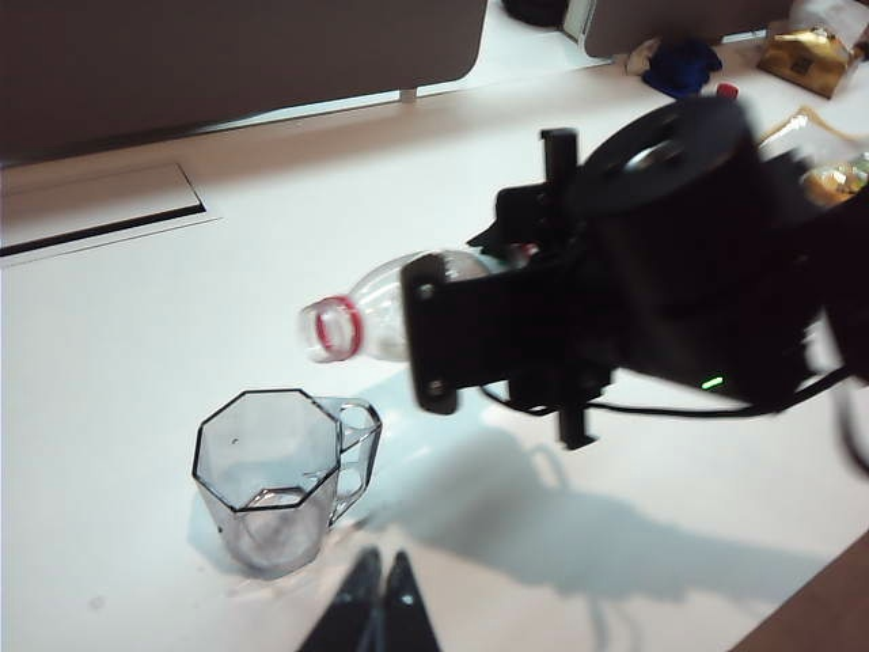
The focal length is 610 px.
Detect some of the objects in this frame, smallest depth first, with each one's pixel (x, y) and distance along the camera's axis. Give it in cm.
clear glass mug: [273, 470], 42.2 cm
dark desk divider panel: [76, 75], 59.1 cm
clear plastic snack bag: [837, 162], 88.1 cm
dark blue cloth: [680, 69], 97.5 cm
gold snack bag: [815, 59], 104.5 cm

